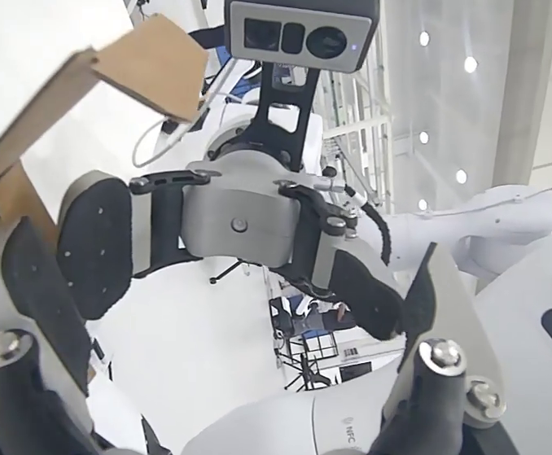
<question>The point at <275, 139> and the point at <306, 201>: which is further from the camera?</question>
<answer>The point at <275, 139></answer>
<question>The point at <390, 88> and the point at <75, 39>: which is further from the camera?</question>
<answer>The point at <390, 88></answer>
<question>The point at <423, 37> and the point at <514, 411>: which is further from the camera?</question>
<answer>The point at <423, 37></answer>
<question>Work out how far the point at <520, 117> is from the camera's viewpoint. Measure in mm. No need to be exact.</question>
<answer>5651 millimeters</answer>
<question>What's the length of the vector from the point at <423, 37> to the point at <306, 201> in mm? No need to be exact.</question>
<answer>6967 millimeters</answer>
